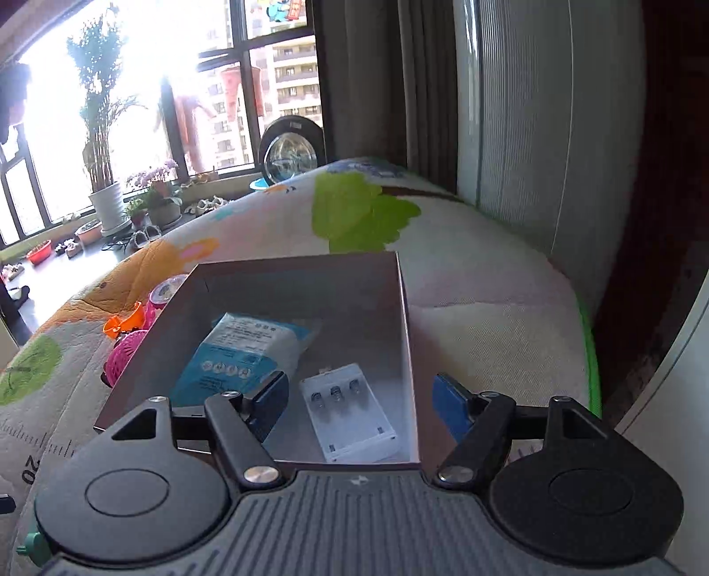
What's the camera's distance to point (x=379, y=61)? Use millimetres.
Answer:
548
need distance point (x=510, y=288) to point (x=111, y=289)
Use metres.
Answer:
0.533
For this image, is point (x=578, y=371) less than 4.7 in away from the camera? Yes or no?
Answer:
no
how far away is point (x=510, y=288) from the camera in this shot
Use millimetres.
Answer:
321
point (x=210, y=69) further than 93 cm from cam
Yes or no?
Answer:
yes
